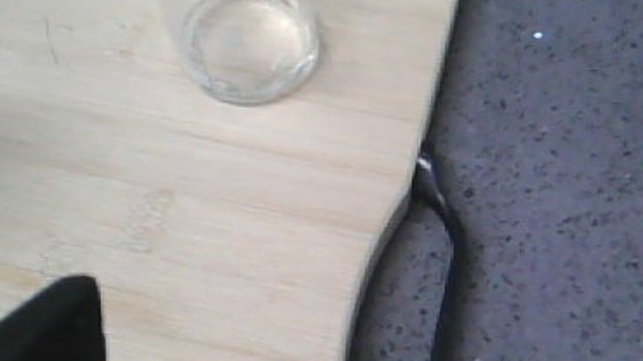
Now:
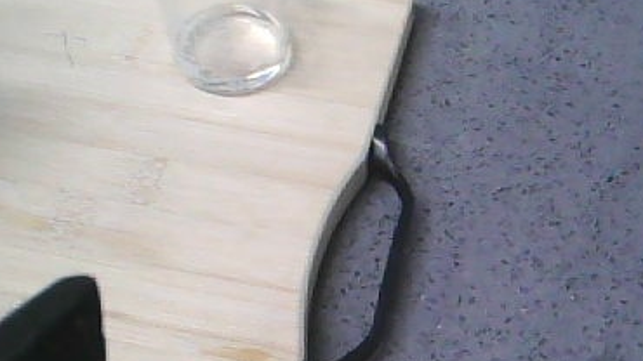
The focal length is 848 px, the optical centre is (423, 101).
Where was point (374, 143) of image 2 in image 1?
[419, 166]
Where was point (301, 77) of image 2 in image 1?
[331, 79]
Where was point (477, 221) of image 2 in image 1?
[539, 261]
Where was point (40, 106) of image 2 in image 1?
[21, 117]
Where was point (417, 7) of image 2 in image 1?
out of view
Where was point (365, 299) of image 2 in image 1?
out of view
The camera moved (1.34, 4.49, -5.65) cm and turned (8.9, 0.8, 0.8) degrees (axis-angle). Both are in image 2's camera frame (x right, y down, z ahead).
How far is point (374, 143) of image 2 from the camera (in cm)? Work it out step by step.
Same point in image 1: (419, 166)
Lens distortion: small
Corrected for the turn = (419, 166) rotated by (-8.9, -0.8, -0.8) degrees = (409, 301)
Disparity in y = 301 − 143 = 158 px
Pixels from centre = 301 − 101 = 200 px
Depth = (focal length × move down − pixels from centre × move ahead) ÷ disparity = (848 × 4.49 − 200 × (-5.65)) ÷ 158 = (3807.52 − (-1130)) ÷ 158 = 4937.52 ÷ 158 = 31.3 cm
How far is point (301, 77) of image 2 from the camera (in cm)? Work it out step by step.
Same point in image 1: (331, 79)
Lens distortion: small
Corrected for the turn = (331, 79) rotated by (-8.9, -0.8, -0.8) degrees = (319, 213)
Disparity in y = 213 − 77 = 136 px
Pixels from centre = 213 − 101 = 112 px
Depth = (focal length × move down − pixels from centre × move ahead) ÷ disparity = (848 × 4.49 − 112 × (-5.65)) ÷ 136 = (3807.52 − (-632.8)) ÷ 136 = 4440.32 ÷ 136 = 32.6 cm
